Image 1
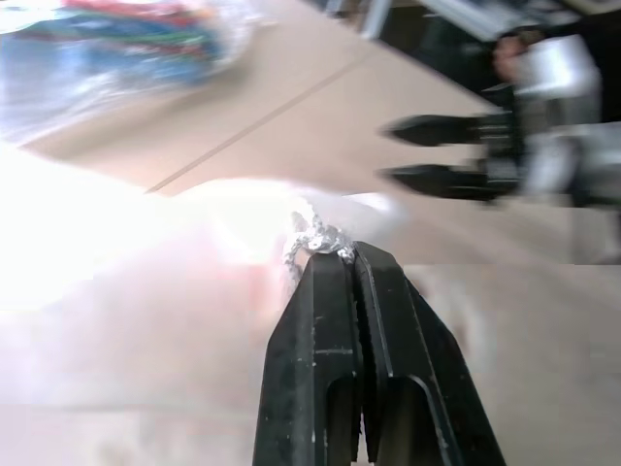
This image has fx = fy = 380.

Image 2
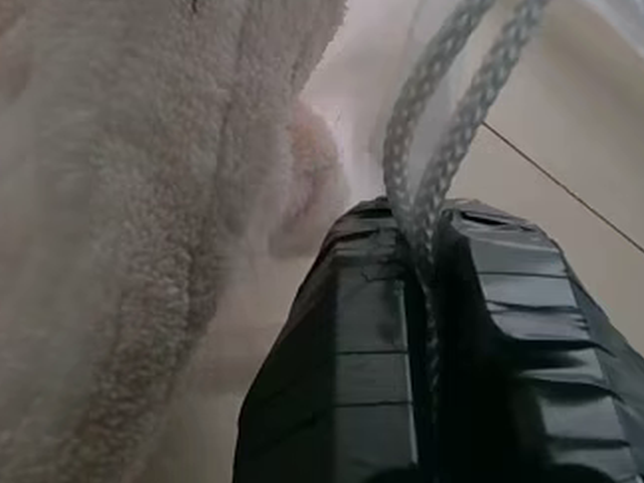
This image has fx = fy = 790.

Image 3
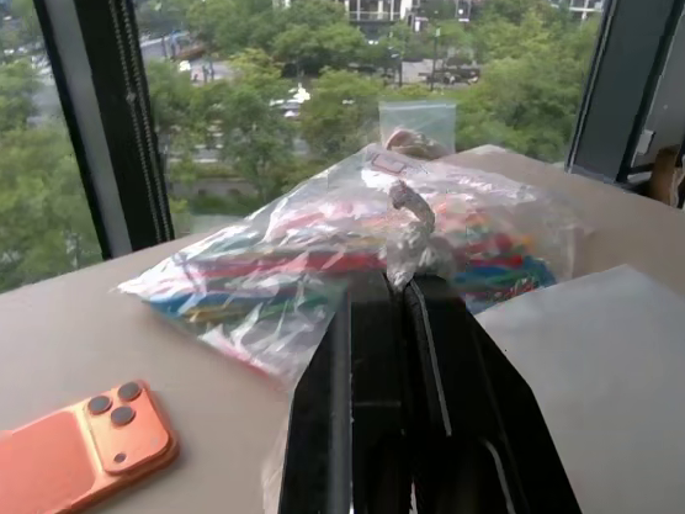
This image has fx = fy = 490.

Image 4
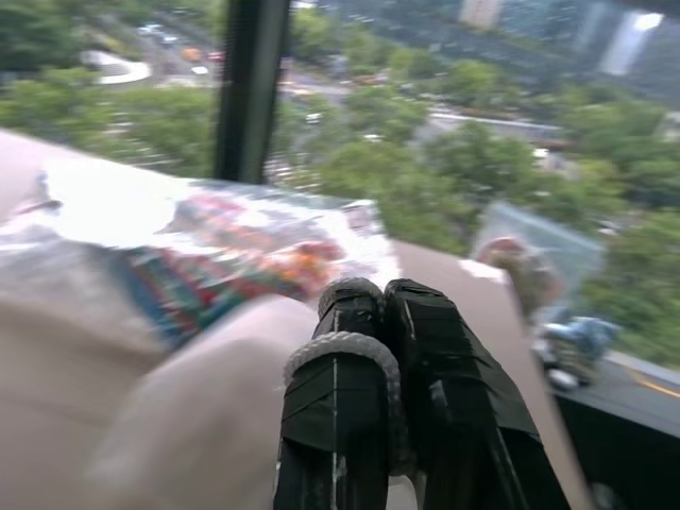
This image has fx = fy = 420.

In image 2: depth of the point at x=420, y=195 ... 7.5 centimeters
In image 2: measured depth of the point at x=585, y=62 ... 25.7 centimeters
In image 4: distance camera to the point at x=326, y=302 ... 8.4 centimeters
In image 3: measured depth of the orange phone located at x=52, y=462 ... 26.4 centimeters
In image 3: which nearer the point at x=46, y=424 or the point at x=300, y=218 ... The point at x=46, y=424
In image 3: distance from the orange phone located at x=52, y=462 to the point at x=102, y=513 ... 4.3 centimeters
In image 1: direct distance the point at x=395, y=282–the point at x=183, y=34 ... 34.9 centimeters
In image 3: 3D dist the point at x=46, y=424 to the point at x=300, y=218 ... 24.9 centimeters
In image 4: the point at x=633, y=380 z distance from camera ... 86.7 centimeters
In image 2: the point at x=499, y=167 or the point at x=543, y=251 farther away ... The point at x=499, y=167
